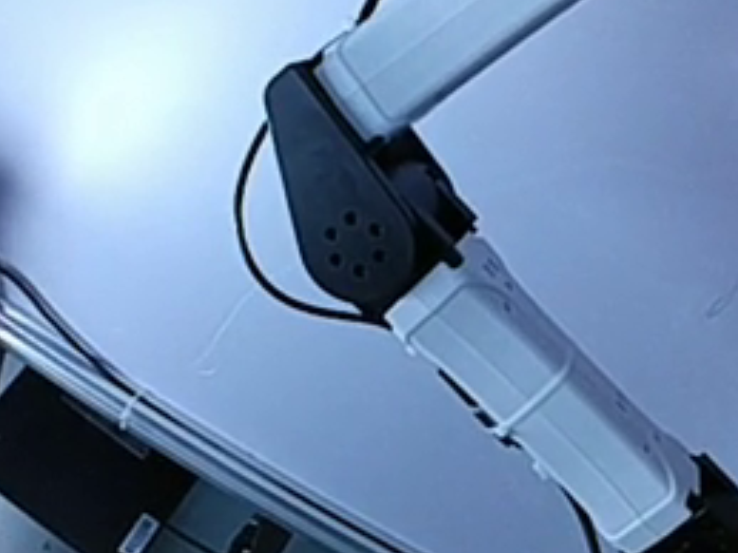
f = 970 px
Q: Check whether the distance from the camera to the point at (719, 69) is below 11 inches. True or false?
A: false
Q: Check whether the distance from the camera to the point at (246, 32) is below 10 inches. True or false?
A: false
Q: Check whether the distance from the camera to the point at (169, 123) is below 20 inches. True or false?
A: false
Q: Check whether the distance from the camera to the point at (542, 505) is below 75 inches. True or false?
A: true
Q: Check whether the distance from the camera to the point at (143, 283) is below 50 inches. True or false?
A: true
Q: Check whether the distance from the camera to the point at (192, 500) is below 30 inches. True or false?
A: false
